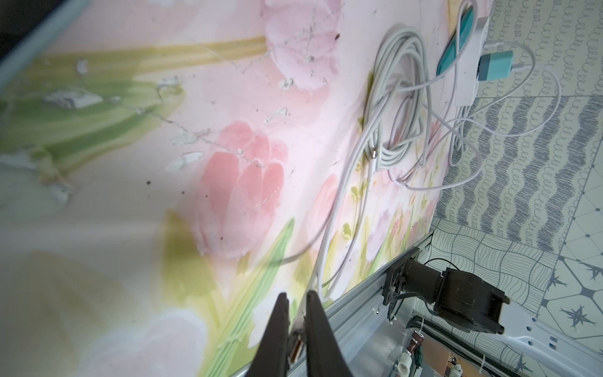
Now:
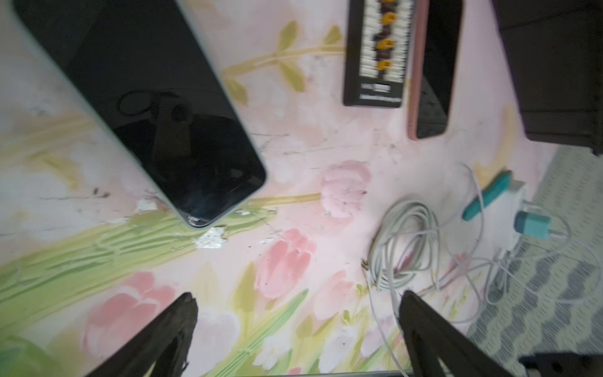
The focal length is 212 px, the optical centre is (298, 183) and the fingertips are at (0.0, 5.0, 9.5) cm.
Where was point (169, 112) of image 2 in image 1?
out of view
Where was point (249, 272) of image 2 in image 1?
[176, 231]
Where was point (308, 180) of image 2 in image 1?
[229, 3]
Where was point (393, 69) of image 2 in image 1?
out of view
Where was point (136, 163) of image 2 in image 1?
out of view
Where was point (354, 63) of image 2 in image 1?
out of view
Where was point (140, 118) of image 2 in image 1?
out of view
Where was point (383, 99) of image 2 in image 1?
out of view
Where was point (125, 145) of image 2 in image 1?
out of view
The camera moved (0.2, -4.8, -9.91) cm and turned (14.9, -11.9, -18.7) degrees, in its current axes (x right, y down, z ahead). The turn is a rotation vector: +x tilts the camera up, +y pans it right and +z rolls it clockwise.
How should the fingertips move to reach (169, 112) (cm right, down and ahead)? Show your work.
Same point in image 1: out of view, so can't triangulate
Estimated depth: about 14.0 cm
Right of the camera: about -8.5 cm
Down from the camera: about -4.4 cm
Offset = (right, down, depth) - fingertips = (-8.5, -4.4, 14.0) - (0.0, 5.0, 9.5) = (-8.5, -9.4, 4.5) cm
Between the fingers? no
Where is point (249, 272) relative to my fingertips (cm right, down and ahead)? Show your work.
Same point in image 1: (176, 231)
Lens distortion: small
Corrected for the turn = (176, 231) rotated by (-14.9, 11.9, 18.7) degrees = (205, 250)
Shift in x = 205 - 249 = -44 px
Pixels from centre = 205 - 298 = -93 px
Depth = (focal length * move right - pixels from centre * move ahead) / shift = (212 * 0.2 - (-93) * (-9.91)) / (-44) = (42.4 - 921.63) / (-44) = -879.23 / (-44) = 20.0 cm
Right of the camera: about -4.6 cm
Down from the camera: about 7.8 cm
Offset = (right, down, depth) - fingertips = (-4.6, 7.8, 20.0) - (0.0, 5.0, 9.5) = (-4.6, 2.8, 10.5) cm
Between the fingers? no
